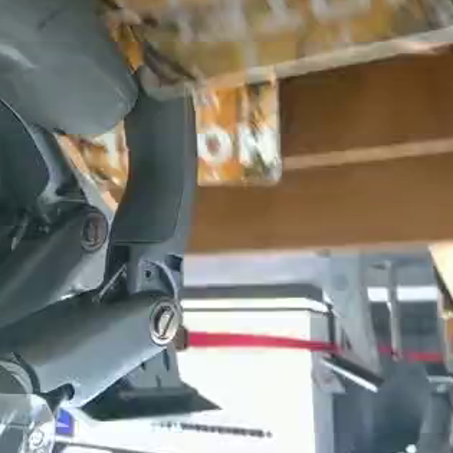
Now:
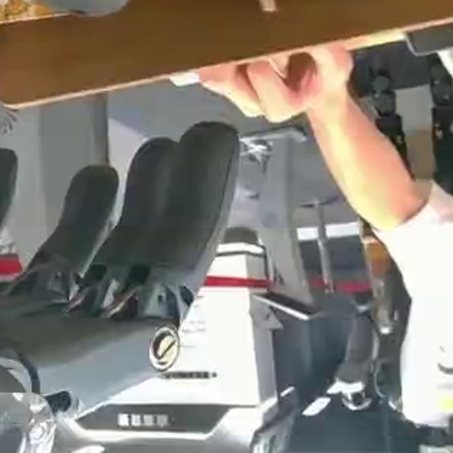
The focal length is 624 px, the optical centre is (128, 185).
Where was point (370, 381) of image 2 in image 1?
out of view
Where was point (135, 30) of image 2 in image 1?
[316, 193]
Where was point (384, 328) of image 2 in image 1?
out of view
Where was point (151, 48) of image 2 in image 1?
[334, 215]
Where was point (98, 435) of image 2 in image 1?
out of view
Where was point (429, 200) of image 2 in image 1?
out of view
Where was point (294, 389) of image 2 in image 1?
out of view
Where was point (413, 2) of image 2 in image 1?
out of view
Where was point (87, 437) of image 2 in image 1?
out of view
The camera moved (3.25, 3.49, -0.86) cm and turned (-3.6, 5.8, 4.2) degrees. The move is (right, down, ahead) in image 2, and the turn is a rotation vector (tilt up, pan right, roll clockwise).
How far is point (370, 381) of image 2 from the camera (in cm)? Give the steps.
In image 1: out of view, so can't triangulate
Depth by eye ≈ 182.5 cm
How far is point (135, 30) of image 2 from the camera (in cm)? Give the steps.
In image 1: (316, 193)
Lens distortion: small
Corrected for the turn = (316, 193) rotated by (3.6, -5.8, -4.2) degrees = (248, 143)
Shift in x = 248 - 135 = 113 px
Pixels from centre = 248 - 128 = 120 px
Depth = (focal length · move right - pixels from centre · move ahead) / shift = (624 · 3.25 - 120 · (-0.86)) / 113 = (2028 - (-103.2)) / 113 = 2131.2 / 113 = 18.9 cm
